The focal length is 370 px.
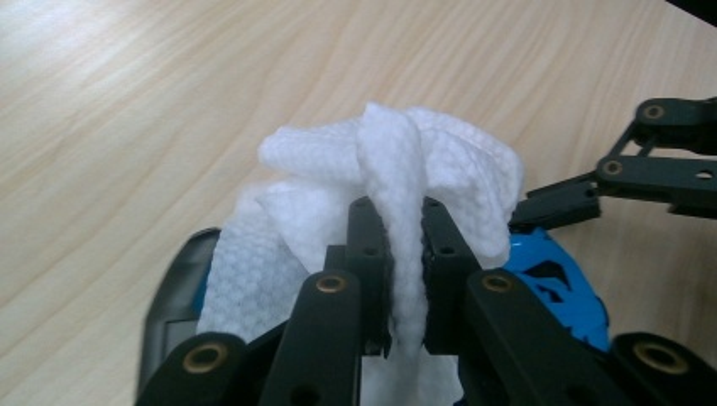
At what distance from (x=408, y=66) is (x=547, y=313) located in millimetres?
160

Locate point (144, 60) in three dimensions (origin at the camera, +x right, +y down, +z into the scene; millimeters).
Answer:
(-100, -67, 170)

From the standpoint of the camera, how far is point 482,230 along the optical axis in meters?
0.103

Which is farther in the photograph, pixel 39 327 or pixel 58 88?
pixel 58 88

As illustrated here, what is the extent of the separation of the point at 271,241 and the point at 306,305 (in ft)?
0.125

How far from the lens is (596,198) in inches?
4.87

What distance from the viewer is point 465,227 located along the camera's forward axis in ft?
0.341

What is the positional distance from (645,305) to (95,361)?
0.212 meters

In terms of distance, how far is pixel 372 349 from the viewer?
0.078 m

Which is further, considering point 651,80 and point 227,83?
point 651,80

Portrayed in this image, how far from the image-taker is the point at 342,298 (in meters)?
0.065

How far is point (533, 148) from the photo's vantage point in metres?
0.182

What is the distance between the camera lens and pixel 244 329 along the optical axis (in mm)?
87

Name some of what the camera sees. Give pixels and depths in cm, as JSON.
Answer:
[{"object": "bunched white wipe", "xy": [381, 185], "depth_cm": 9.5}]

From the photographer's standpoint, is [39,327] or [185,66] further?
[185,66]

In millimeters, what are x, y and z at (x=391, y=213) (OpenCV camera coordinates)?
(8, 3, 92)

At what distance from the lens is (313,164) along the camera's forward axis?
111 millimetres

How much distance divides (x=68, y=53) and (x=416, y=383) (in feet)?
0.653
